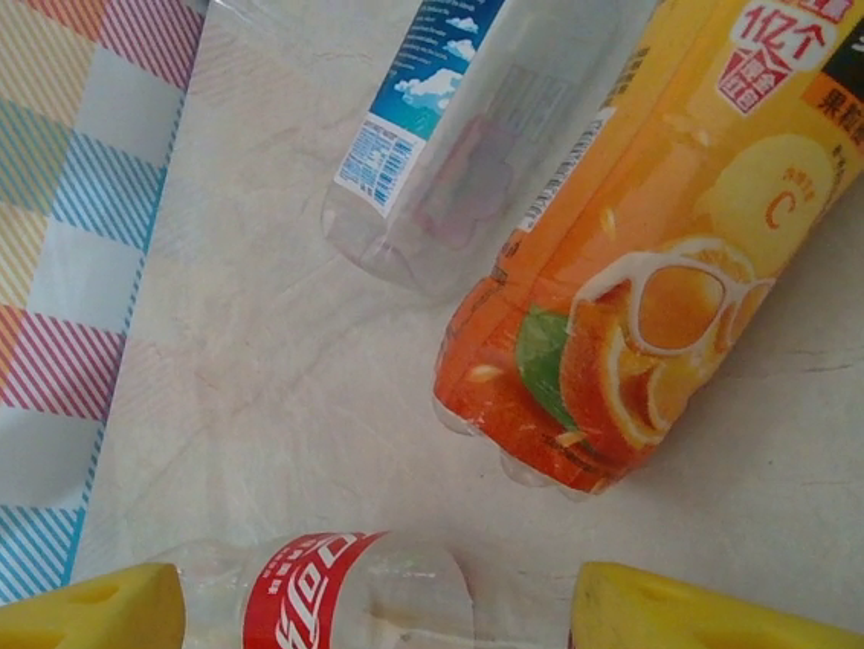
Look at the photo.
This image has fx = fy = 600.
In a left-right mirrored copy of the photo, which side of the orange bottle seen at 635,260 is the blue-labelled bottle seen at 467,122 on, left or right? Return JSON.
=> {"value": "right"}
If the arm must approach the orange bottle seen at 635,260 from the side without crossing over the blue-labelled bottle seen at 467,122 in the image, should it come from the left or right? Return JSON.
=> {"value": "right"}
